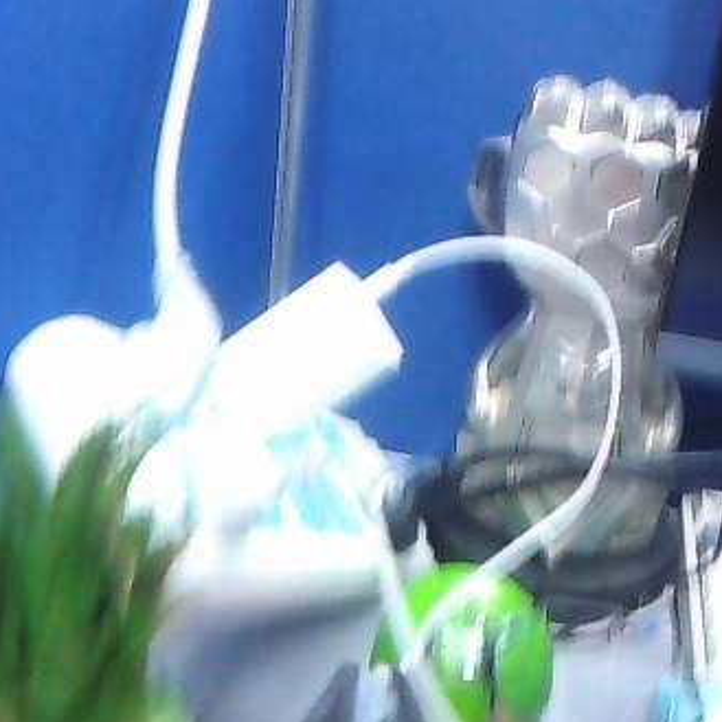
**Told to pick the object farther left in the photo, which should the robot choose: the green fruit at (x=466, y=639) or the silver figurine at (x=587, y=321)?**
the green fruit

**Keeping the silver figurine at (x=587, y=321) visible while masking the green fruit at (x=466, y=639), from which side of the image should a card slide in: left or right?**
left

